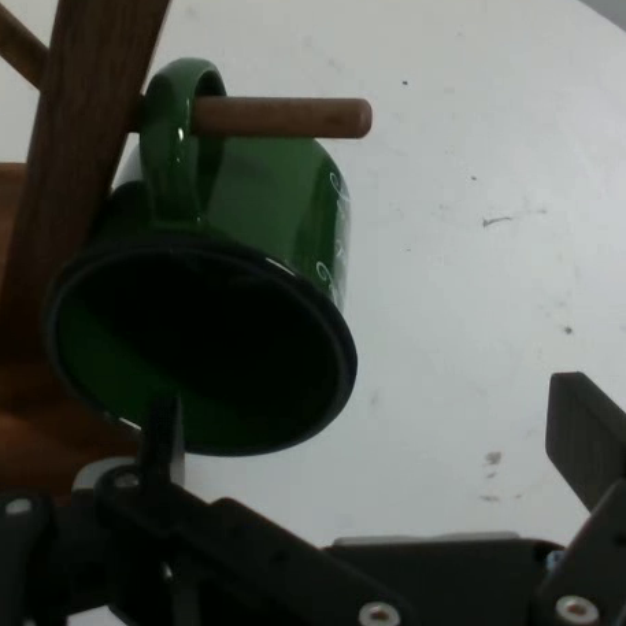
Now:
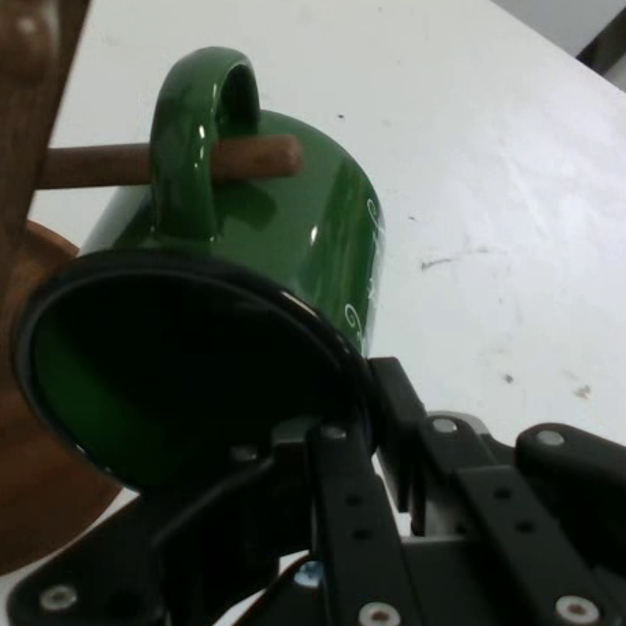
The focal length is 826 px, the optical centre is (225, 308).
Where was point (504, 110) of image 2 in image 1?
[563, 81]
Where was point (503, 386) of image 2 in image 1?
[563, 337]
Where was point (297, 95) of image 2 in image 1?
[363, 63]
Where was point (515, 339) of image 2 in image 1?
[574, 294]
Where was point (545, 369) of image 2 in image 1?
[604, 323]
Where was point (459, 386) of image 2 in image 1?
[519, 335]
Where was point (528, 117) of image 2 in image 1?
[586, 88]
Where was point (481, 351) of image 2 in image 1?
[541, 304]
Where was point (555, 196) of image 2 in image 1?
[613, 163]
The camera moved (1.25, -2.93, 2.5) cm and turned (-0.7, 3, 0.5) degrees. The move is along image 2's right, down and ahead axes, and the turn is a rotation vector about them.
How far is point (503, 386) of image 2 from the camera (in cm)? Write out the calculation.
In image 1: (563, 337)
Lens distortion: small
With the camera's turn undone = (563, 337) rotated by (0.7, -3, -0.5) degrees = (514, 324)
Shift in y = 324 − 386 = -62 px
Pixels from centre = 324 − 308 = 16 px
Depth = (focal length × move down − pixels from centre × move ahead) / shift = (826 × (-2.93) − 16 × 2.5) / (-62) = (-2420.18 − 40) / (-62) = -2460.18 / (-62) = 39.7 cm
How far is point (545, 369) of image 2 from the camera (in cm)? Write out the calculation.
In image 1: (604, 323)
Lens distortion: small
With the camera's turn undone = (604, 323) rotated by (0.7, -3, -0.5) degrees = (553, 310)
Shift in y = 310 − 369 = -59 px
Pixels from centre = 310 − 308 = 2 px
Depth = (focal length × move down − pixels from centre × move ahead) / shift = (826 × (-2.93) − 2 × 2.5) / (-59) = (-2420.18 − 5) / (-59) = -2425.18 / (-59) = 41.1 cm
